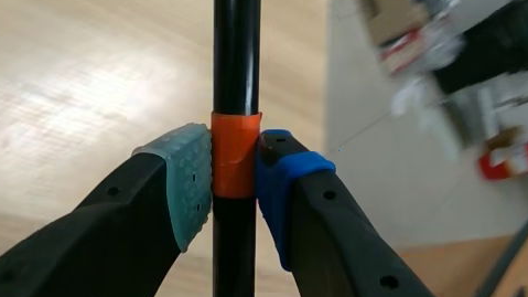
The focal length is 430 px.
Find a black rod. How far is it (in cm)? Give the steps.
Pixel: (236, 11)
Edge pixels: (210, 133), (258, 133)
Size in pixels = 258 − 210 = 48 px
True size ≈ 1.3 cm
Distance = focal length × true size / size in pixels = 430 × 1.3 / 48 = 11.6 cm
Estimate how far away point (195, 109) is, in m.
0.38
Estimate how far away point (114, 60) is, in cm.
34.8
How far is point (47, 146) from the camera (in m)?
0.30
